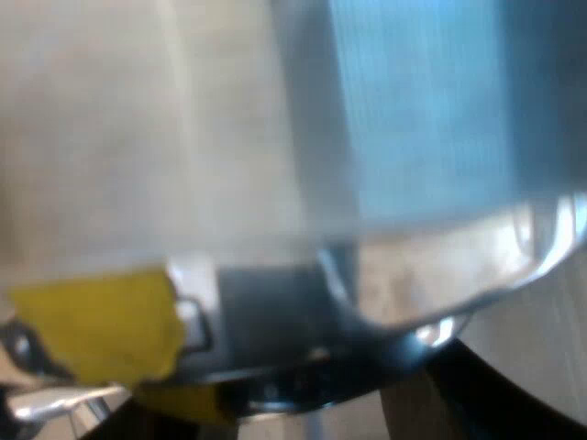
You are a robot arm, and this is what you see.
Looking through the camera, pixel (524,349) is about 35.8 centimeters away.
Pixel (502,344) has a depth from the camera of 36.4 centimeters.
Measured from the camera, pixel (499,348) is 36.4 centimeters away.
